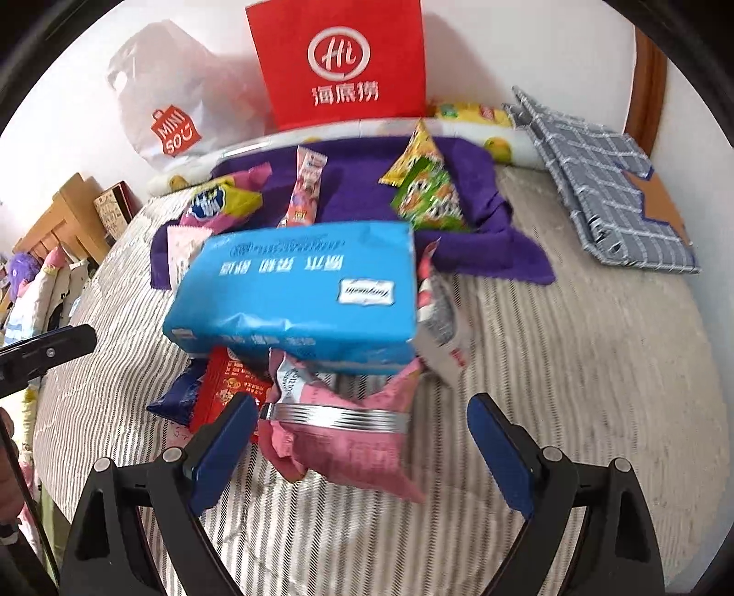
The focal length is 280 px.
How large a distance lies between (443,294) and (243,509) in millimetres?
178

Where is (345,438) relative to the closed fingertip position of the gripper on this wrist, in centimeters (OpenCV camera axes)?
(-0.8, 1.2, -2.3)

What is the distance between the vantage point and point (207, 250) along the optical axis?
17.6 centimetres

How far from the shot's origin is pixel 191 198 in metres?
0.226

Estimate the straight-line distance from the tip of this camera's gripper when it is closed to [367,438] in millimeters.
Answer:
26

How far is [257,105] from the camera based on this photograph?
344 millimetres

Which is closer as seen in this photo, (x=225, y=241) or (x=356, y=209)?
(x=225, y=241)

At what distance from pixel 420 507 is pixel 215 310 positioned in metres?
0.160

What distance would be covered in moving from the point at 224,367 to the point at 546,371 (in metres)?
0.207

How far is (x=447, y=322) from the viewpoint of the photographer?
14.2cm

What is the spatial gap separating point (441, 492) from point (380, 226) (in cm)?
16.3

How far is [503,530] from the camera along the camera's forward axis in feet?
0.371

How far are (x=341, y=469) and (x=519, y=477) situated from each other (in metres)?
0.073

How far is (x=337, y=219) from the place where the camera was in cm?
26.2

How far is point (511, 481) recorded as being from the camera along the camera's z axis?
0.067m

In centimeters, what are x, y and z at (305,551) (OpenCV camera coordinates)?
(-3.3, 13.4, 11.9)

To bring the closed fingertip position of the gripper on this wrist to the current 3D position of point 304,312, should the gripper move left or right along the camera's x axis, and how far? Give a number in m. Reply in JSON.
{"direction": "left", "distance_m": 0.030}

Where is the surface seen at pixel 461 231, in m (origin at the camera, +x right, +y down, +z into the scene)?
(0.077, -0.069, 0.204)

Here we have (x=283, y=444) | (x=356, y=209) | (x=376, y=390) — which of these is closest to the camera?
(x=283, y=444)

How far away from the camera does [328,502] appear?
0.445 feet

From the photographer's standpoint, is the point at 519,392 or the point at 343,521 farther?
the point at 519,392

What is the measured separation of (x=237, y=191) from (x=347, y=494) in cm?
27.0

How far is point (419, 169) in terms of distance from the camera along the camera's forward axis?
21.4 centimetres

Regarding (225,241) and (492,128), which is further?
(492,128)

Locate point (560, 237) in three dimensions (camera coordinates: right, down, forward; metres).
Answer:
(0.208, -0.086, 0.234)

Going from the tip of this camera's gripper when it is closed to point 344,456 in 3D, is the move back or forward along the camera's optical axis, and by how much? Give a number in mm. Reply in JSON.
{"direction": "back", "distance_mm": 23}

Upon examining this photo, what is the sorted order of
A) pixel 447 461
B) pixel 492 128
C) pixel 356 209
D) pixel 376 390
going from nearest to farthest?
pixel 447 461 < pixel 376 390 < pixel 356 209 < pixel 492 128
